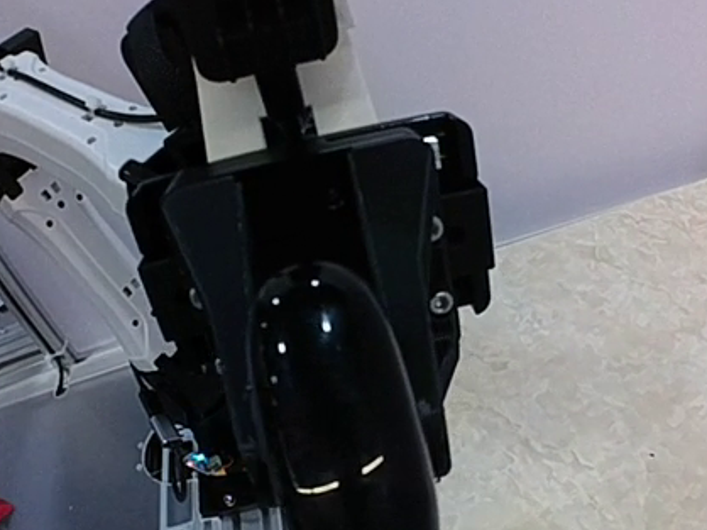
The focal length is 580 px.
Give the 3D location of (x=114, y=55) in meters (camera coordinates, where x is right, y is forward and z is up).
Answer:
(-0.249, 0.540, 0.220)

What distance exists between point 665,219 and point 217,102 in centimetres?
67.8

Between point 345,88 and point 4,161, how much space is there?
0.337m

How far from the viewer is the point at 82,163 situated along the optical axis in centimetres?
30.5

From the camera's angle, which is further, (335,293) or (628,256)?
(628,256)

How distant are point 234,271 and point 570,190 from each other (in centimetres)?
71.5

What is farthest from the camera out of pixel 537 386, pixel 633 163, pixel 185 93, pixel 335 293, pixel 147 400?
pixel 633 163

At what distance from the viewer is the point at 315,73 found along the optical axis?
0.162 meters

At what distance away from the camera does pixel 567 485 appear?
44.8 cm

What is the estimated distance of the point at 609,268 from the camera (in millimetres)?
633

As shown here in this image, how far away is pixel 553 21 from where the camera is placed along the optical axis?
1.976ft

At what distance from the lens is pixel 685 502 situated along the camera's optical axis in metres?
0.400

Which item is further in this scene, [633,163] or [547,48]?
[633,163]

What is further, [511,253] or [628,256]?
[511,253]

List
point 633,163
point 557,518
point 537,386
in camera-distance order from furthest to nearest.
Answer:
point 633,163
point 537,386
point 557,518

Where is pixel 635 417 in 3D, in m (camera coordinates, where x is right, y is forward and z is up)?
(0.261, 0.477, -0.139)

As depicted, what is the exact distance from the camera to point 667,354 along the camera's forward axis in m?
0.519

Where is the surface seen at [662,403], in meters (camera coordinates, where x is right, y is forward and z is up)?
(0.291, 0.480, -0.128)

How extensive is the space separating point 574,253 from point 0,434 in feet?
2.605

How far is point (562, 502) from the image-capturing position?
0.437 metres

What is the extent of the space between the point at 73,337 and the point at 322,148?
2.317 feet

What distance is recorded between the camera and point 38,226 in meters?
0.409

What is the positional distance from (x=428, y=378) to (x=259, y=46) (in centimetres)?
8.3
